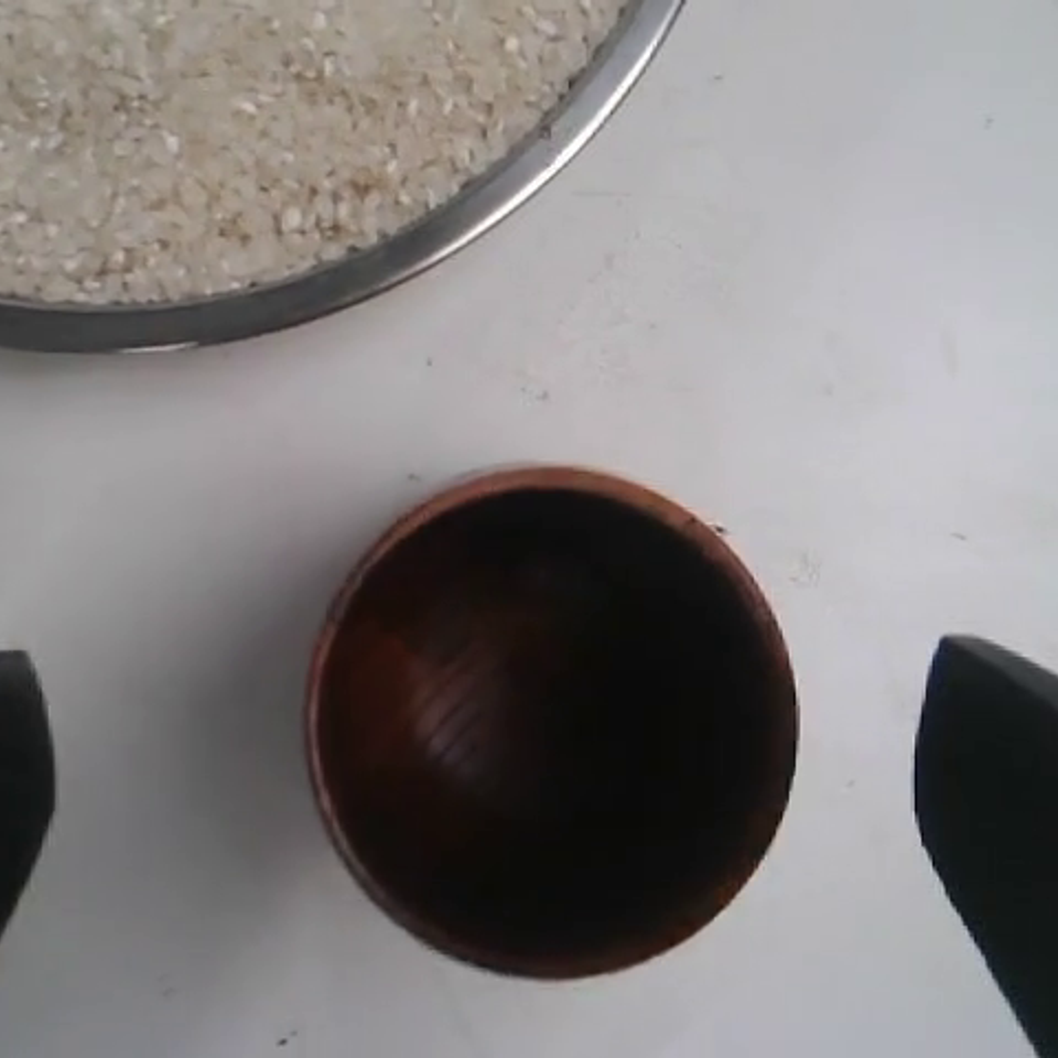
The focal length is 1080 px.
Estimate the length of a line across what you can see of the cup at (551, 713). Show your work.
Physical span ≈ 6.8 cm
Edge pixels: (551, 468), (551, 979)
Apparent span = 979 − 468 = 511 px
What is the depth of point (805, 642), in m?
0.23
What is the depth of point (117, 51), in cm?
19.7
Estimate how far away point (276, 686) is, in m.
0.22
